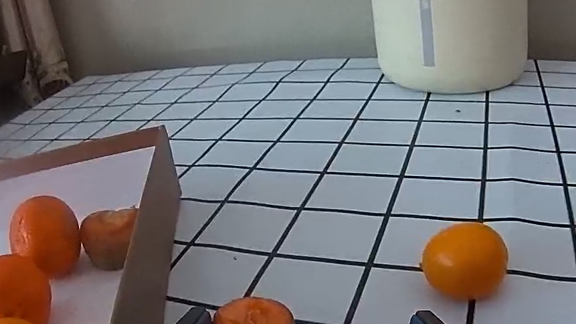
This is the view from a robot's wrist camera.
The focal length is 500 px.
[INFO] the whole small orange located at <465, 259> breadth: 34 millimetres
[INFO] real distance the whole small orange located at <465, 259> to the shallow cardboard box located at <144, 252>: 125 millimetres
